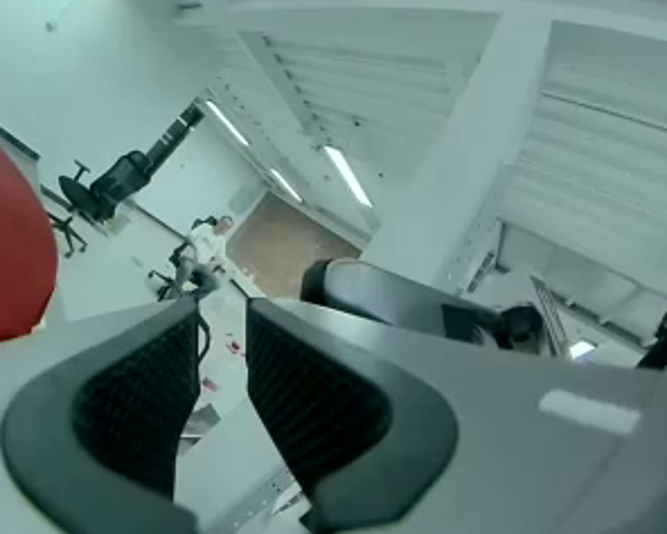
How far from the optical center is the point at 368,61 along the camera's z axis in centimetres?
239.8

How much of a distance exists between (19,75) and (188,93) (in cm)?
216.9

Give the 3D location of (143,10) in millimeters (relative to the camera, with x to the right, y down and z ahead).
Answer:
(-2031, -2815, 2628)

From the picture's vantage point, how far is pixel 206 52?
3.552m

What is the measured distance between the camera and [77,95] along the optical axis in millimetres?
2722

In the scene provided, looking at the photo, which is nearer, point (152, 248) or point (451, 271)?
point (451, 271)

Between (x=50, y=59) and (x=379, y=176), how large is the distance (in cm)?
422.0

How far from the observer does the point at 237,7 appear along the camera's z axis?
7.236 ft

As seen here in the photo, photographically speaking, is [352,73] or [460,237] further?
[352,73]

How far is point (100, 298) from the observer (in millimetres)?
3005

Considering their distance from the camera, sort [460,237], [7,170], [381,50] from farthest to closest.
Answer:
1. [381,50]
2. [460,237]
3. [7,170]

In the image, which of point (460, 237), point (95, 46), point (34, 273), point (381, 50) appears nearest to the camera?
point (34, 273)

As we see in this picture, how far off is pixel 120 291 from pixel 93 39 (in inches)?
115.71

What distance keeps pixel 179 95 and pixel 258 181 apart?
2373 mm

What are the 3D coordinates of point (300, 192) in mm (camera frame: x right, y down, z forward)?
(-522, -1233, 5737)

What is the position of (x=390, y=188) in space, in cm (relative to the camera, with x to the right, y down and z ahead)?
(76.6, -98.4, 449.7)

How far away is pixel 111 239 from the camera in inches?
158.73

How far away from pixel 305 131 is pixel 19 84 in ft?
11.292

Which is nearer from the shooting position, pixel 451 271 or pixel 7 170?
pixel 7 170

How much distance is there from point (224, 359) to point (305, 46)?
2.734m

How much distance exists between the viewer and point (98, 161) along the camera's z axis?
11.173 ft

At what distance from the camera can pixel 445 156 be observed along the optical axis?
1.142m

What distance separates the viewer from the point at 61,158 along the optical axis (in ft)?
9.992
